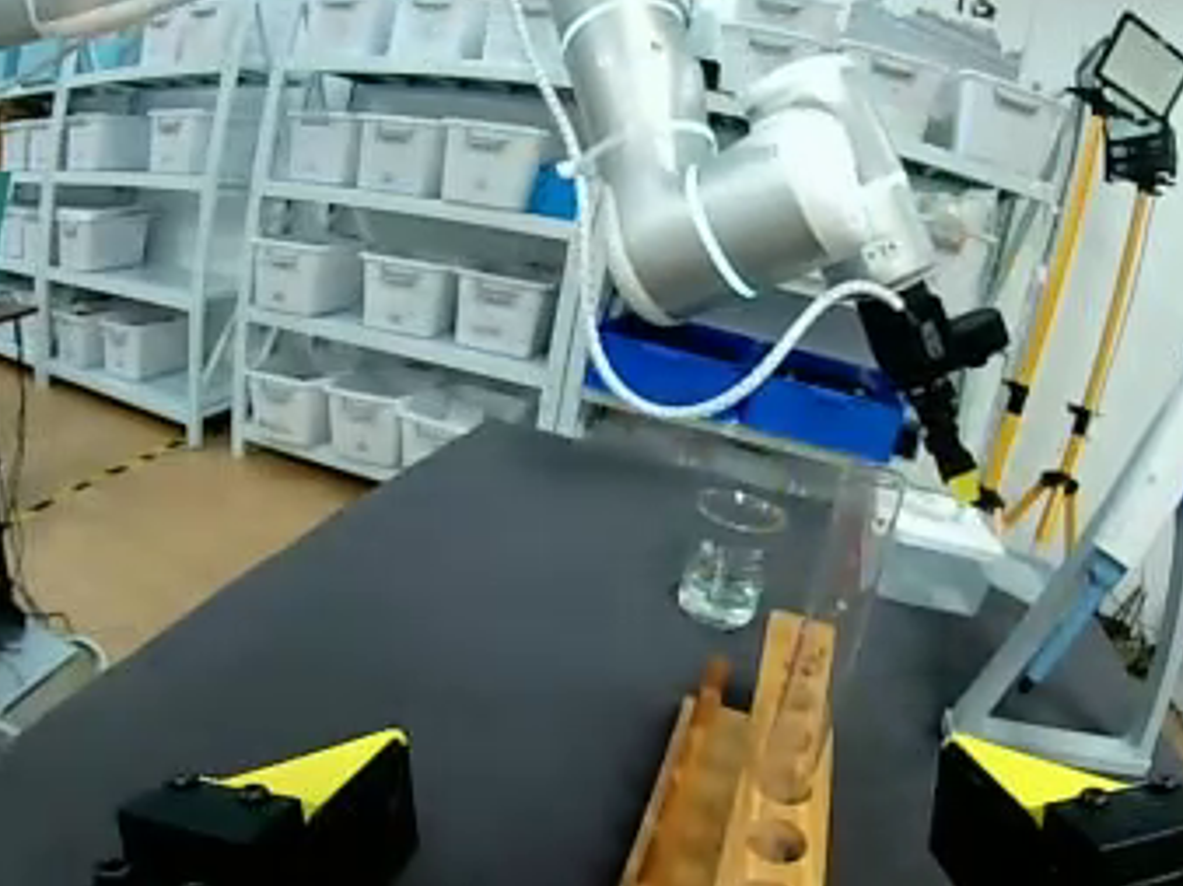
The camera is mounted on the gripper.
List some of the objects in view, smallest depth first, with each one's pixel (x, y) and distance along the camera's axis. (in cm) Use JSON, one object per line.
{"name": "glass beaker", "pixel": [722, 583], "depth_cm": 50.5}
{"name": "white storage bin", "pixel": [999, 124], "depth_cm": 160.6}
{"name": "white storage bin", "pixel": [904, 92], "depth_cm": 165.7}
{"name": "white storage bin", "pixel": [750, 54], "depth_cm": 173.7}
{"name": "white storage bin", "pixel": [488, 166], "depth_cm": 182.2}
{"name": "white storage bin", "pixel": [400, 155], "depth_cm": 189.6}
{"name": "white storage bin", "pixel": [180, 138], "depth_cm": 192.3}
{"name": "white storage bin", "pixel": [320, 148], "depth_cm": 195.0}
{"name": "white storage bin", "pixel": [103, 141], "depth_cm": 201.3}
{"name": "white storage bin", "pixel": [306, 278], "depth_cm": 202.9}
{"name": "white storage bin", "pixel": [495, 309], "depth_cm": 203.6}
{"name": "white metal shelf", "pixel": [533, 372], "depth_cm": 203.9}
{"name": "white storage bin", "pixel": [404, 295], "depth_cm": 203.9}
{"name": "white storage bin", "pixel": [428, 421], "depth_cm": 207.9}
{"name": "white storage bin", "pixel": [89, 239], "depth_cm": 216.5}
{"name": "white storage bin", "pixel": [134, 341], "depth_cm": 228.9}

